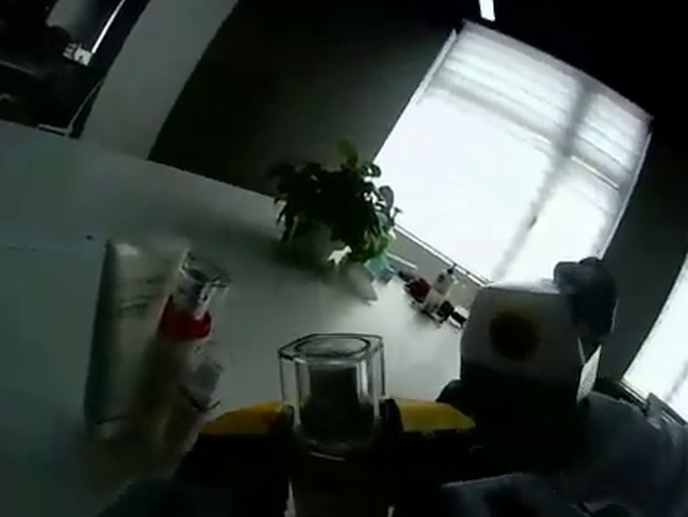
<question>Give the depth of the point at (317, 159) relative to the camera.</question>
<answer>It's roughly 103.6 inches from the lens.</answer>
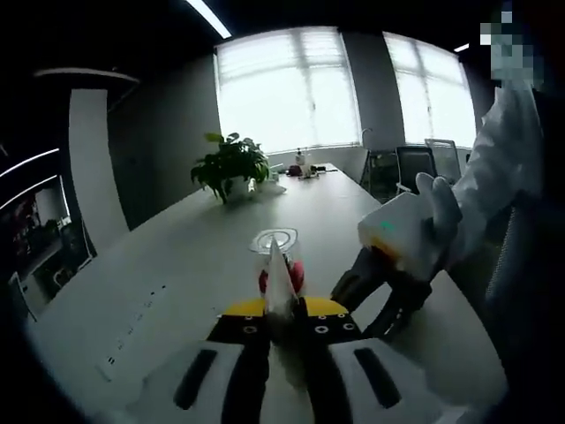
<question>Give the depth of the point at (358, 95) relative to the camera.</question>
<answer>It's roughly 73.8 inches from the lens.</answer>
